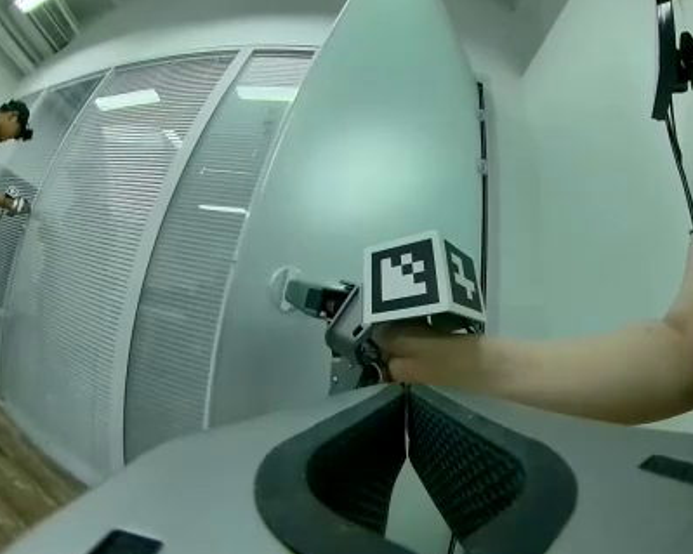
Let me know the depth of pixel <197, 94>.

1142 millimeters

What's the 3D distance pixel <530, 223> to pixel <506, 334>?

463 millimeters

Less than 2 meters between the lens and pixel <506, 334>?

yes

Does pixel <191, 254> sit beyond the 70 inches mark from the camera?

no

